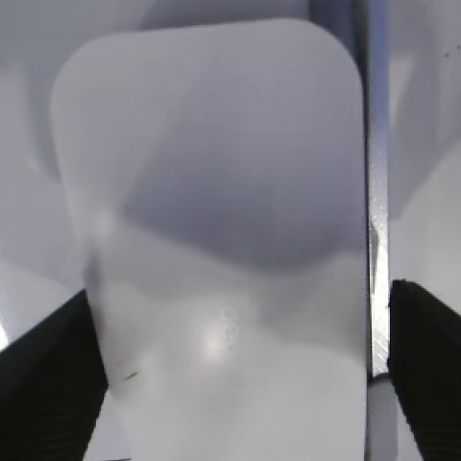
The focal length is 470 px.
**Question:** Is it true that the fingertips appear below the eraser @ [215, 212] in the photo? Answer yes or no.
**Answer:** yes

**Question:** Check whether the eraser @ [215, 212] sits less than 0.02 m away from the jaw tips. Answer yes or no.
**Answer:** no

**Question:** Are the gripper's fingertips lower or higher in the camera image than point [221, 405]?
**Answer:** higher

